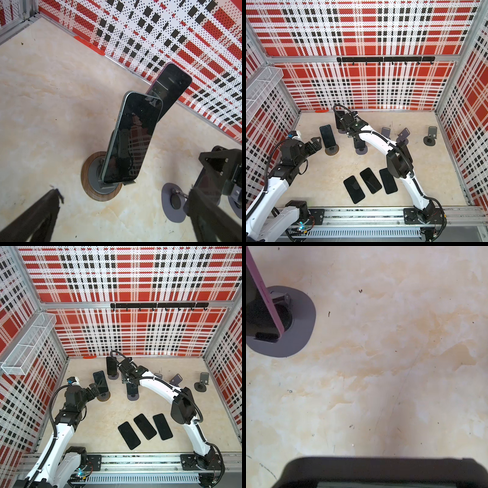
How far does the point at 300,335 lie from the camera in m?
0.248

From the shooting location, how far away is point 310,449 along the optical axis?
0.225 meters

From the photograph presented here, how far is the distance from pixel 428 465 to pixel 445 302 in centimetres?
22.8

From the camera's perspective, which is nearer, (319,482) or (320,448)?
(319,482)

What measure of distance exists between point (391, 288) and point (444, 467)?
22.9cm

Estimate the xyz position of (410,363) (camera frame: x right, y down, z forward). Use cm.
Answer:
(5.3, -0.4, 23.7)

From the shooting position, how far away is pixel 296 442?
0.228 meters

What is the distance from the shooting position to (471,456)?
217 mm

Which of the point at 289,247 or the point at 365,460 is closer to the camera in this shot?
the point at 365,460

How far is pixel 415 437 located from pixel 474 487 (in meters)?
0.164

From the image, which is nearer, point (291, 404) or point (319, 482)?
point (319, 482)

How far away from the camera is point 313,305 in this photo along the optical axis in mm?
255

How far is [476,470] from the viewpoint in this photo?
0.071 meters

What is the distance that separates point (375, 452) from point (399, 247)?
0.241 metres

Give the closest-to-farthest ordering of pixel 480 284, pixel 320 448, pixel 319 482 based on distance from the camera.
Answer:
pixel 319 482 → pixel 320 448 → pixel 480 284

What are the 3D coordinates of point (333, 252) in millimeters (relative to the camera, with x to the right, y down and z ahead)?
(-42, -141, 267)

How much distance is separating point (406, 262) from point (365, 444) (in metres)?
0.216

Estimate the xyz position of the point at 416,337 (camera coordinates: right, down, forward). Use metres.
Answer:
(0.061, -0.033, 0.243)

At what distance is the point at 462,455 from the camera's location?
8.55 inches

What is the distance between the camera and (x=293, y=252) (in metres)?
0.269

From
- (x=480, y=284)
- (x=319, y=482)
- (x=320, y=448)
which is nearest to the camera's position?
(x=319, y=482)

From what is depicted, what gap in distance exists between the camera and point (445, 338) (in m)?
0.241

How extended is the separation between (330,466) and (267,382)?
200 millimetres
